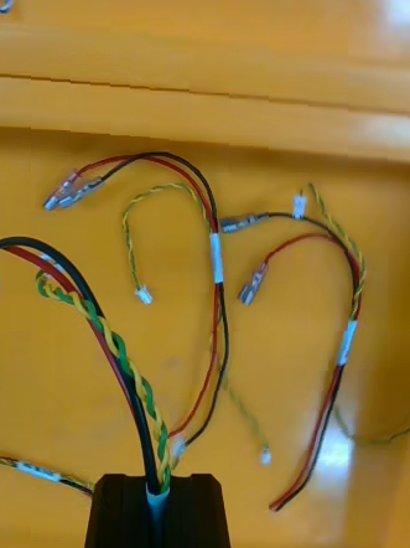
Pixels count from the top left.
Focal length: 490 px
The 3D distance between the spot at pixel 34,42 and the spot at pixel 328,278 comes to 16.9 cm.
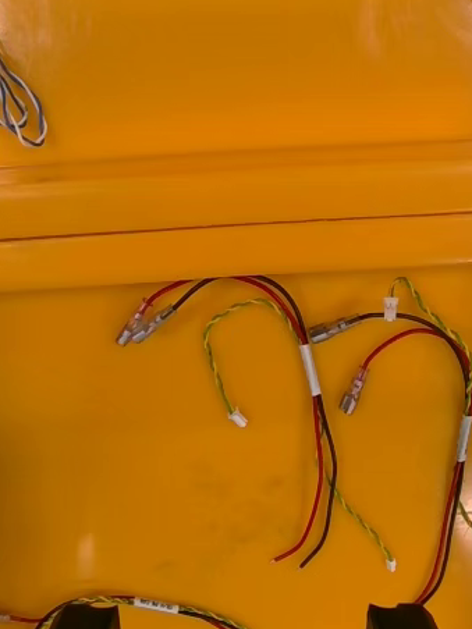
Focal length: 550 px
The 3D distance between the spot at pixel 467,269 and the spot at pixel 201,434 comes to 13.7 cm.
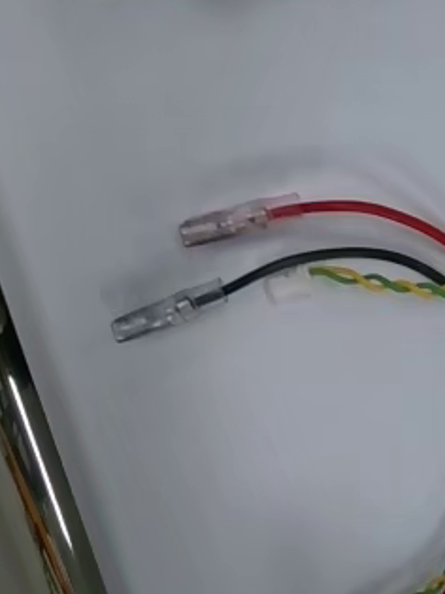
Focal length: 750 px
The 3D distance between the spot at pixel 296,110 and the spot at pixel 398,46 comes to 2.0 cm.
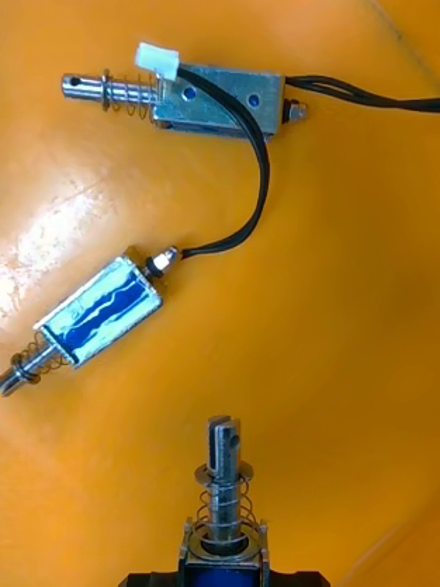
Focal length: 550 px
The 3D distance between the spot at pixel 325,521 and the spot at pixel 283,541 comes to 1.4 cm.
